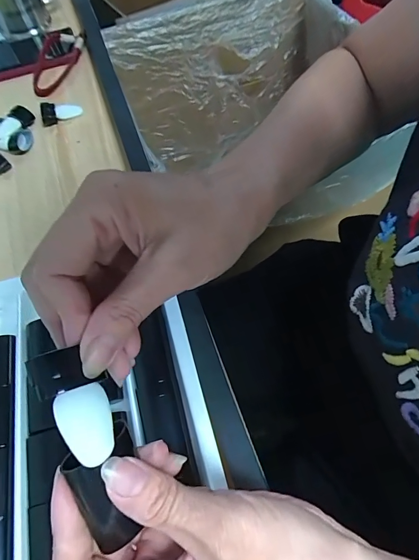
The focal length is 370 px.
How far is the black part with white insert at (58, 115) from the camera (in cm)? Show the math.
Opposite edges: (41, 115), (82, 109)
Physical size ≈ 5.6 cm
Size in the image = sqrt((82 - 41)^2 + (115 - 109)^2) = 41 px
Depth = focal length * physical size / size in the image = 370 * 5.6 / 41 = 50.5 cm
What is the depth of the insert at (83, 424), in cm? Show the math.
Opposite edges: (74, 388), (98, 466)
Physical size ≈ 3.6 cm
Size in the image = sqrt((98 - 74)^2 + (466 - 388)^2) = 82 px
Depth = focal length * physical size / size in the image = 370 * 3.6 / 82 = 16.2 cm
